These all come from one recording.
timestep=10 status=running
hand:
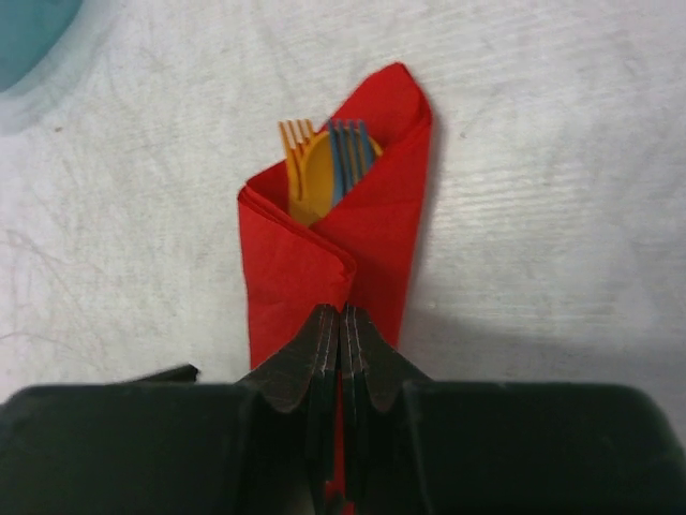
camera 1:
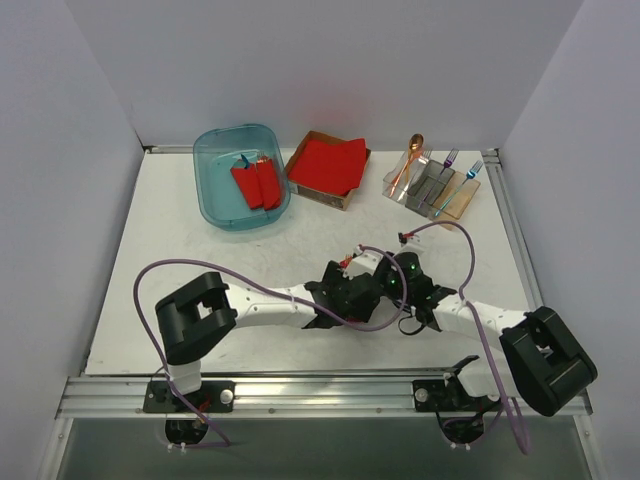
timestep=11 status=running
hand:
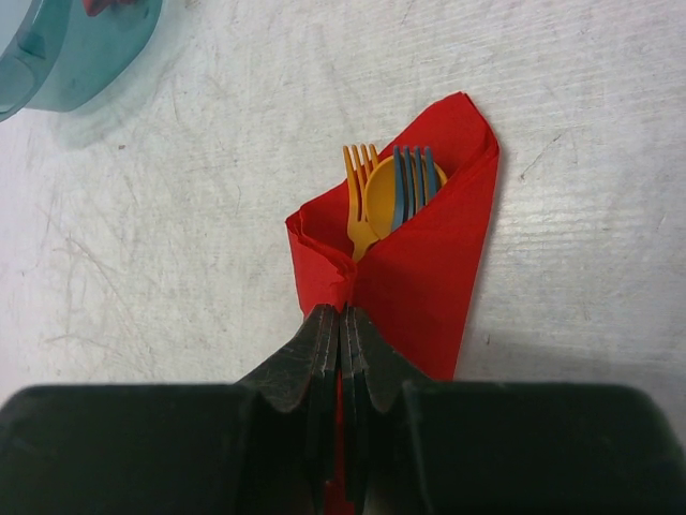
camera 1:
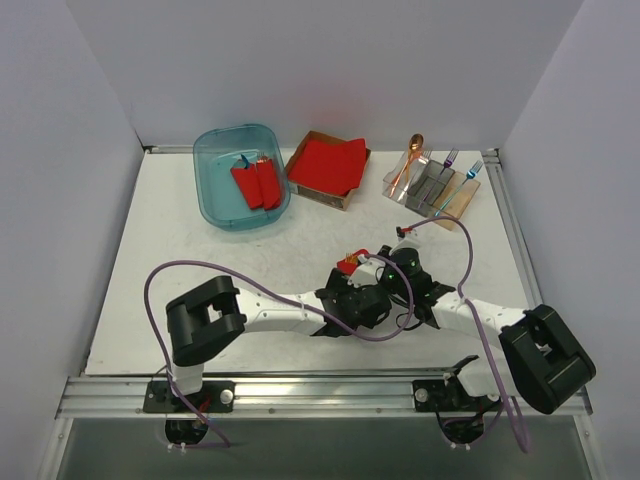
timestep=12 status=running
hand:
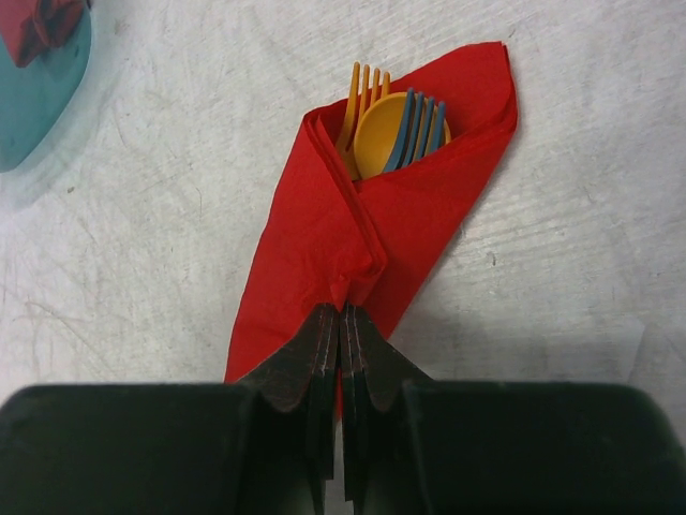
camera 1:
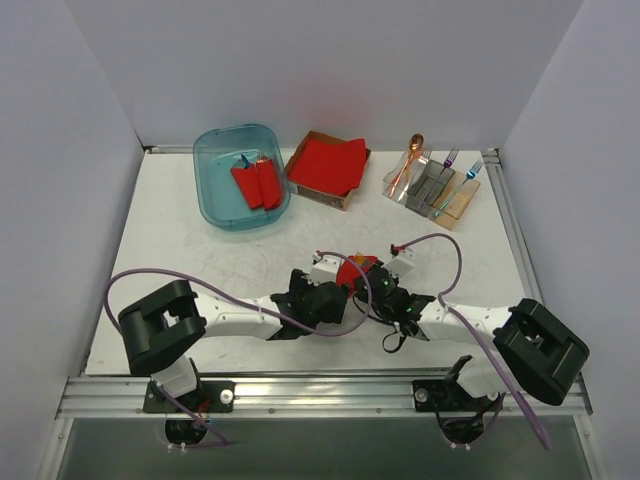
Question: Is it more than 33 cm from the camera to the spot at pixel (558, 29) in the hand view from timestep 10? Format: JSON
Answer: {"result": false}

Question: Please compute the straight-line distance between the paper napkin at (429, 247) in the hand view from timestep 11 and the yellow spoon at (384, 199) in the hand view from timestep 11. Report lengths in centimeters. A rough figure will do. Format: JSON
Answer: {"result_cm": 3}

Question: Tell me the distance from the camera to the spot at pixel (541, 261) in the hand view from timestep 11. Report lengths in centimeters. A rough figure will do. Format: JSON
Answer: {"result_cm": 17}

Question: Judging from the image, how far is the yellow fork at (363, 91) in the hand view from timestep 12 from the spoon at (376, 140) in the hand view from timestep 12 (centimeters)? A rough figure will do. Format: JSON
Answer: {"result_cm": 2}

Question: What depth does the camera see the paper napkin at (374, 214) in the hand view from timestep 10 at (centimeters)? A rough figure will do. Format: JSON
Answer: {"result_cm": 17}

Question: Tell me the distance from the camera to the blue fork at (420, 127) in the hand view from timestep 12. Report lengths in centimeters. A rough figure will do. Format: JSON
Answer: {"result_cm": 16}

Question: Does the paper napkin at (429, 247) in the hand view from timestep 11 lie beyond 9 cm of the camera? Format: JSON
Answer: {"result": true}

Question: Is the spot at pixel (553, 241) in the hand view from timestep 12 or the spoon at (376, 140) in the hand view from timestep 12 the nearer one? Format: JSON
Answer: {"result": "spot at pixel (553, 241) in the hand view from timestep 12"}

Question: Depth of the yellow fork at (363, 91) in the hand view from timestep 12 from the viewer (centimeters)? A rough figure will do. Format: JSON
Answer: {"result_cm": 18}

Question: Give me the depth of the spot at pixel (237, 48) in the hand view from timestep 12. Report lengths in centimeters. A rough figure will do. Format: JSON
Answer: {"result_cm": 24}

